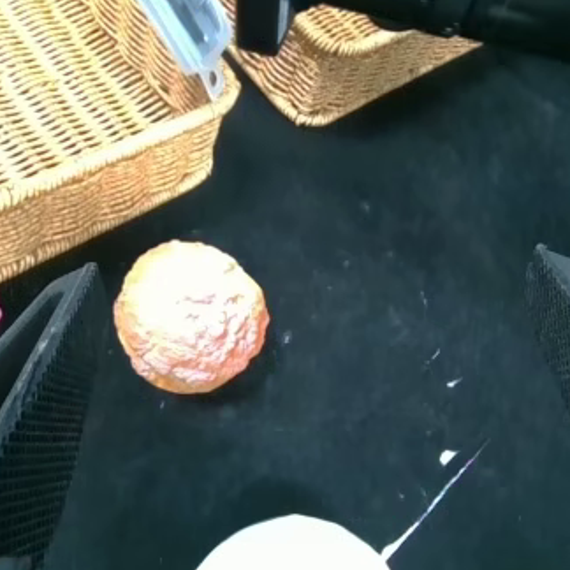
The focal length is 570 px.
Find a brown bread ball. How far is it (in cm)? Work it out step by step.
Pixel: (192, 312)
Opposite edges: (134, 265), (240, 370)
Apparent size = sqrt((240 - 134)^2 + (370 - 265)^2) = 149 px
Actual size ≈ 7.1 cm
Depth = focal length * actual size / apparent size = 570 * 7.1 / 149 = 27.2 cm
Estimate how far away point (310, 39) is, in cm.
34.3
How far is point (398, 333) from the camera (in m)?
0.342
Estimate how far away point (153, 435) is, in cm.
27.6
